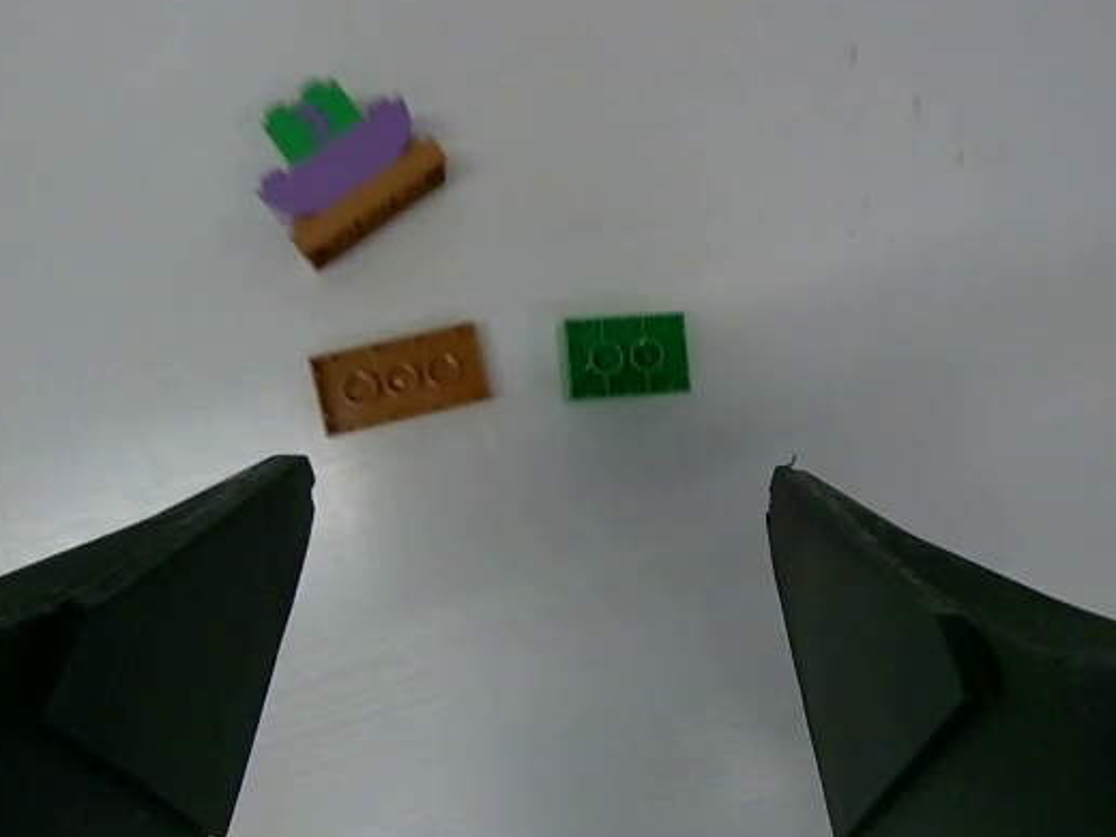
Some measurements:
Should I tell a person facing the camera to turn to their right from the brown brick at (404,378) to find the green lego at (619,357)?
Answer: No
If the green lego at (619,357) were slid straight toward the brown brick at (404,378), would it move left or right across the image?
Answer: Left
